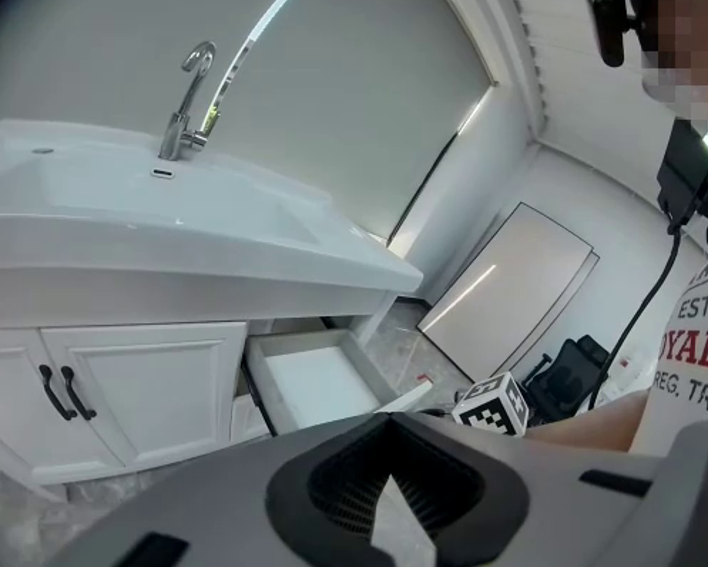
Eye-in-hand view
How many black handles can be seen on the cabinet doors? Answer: There are two black handles.
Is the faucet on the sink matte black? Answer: No, it's shiny silver.
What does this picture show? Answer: A tilted view of a room with a white sink cabinet, an open drawer, and part of a person holding a cube with black-and-white markers at the right.
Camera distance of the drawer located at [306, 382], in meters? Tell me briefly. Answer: Measured from the camera, the drawer located at [306, 382] is 0.44 meters away.
